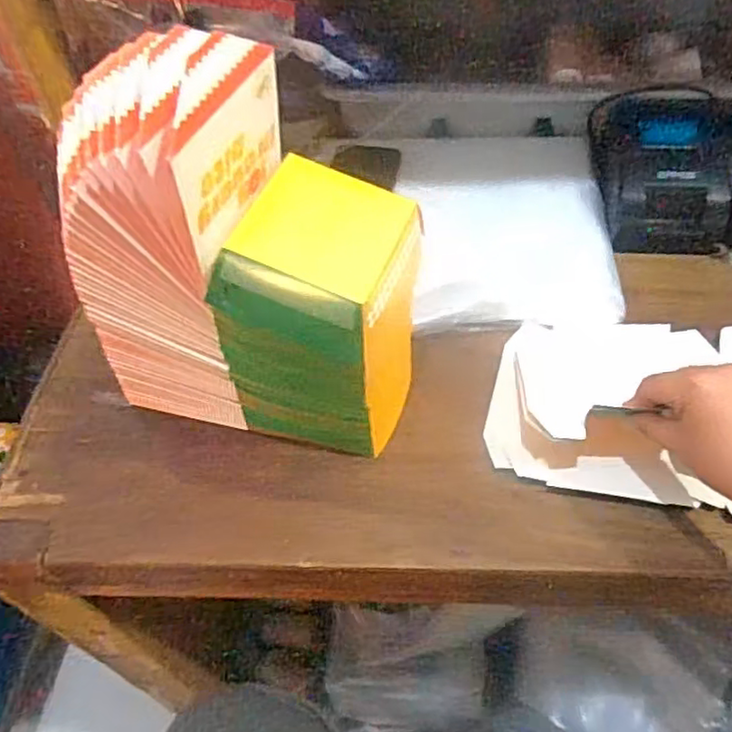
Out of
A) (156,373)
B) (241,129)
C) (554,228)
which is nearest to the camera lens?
(241,129)

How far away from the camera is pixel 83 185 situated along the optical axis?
0.386m

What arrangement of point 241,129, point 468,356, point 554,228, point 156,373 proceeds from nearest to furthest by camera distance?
point 241,129 → point 156,373 → point 468,356 → point 554,228

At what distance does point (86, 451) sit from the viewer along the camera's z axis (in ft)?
1.798

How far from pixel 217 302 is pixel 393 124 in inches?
17.12

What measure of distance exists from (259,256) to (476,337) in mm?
258

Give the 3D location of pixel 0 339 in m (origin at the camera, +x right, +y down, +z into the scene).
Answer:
(-0.574, -0.038, 1.107)

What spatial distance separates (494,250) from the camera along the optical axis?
63.0cm

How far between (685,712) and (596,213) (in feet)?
1.955

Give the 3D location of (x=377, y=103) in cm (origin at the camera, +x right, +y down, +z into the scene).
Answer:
(1.7, -29.2, 74.7)

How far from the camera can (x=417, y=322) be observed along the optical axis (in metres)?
0.559

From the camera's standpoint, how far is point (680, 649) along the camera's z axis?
0.751 meters

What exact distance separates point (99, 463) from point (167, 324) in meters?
0.152

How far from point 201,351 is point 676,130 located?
493 millimetres

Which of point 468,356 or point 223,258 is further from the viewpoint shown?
point 468,356

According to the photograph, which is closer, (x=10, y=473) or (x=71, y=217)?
(x=71, y=217)

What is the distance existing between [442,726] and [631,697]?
24.8cm

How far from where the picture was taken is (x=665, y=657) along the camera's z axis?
0.747 metres

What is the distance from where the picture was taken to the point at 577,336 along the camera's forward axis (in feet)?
1.873

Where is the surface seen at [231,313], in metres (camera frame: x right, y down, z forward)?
(-0.083, -0.032, 0.422)

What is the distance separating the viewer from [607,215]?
0.642 metres

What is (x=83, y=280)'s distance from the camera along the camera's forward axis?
1.498ft

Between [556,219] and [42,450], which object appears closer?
[42,450]
